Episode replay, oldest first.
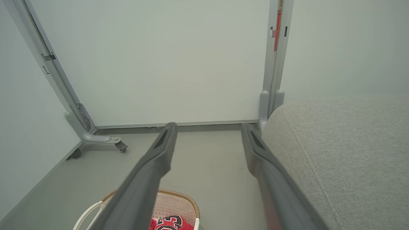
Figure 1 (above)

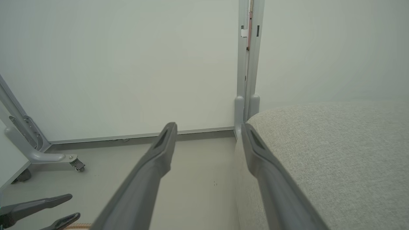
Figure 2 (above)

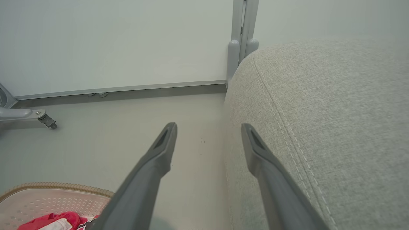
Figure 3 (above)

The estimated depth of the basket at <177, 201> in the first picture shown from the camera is 456 mm.
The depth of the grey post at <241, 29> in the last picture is 547 mm.
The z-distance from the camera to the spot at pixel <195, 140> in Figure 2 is 812 mm.
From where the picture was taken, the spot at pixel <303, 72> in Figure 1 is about 686 mm away.
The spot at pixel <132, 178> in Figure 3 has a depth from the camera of 69 mm.
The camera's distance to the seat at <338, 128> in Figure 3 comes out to 135 mm.
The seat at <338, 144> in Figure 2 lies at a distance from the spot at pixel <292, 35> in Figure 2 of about 474 mm.
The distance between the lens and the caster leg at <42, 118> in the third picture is 576 mm.
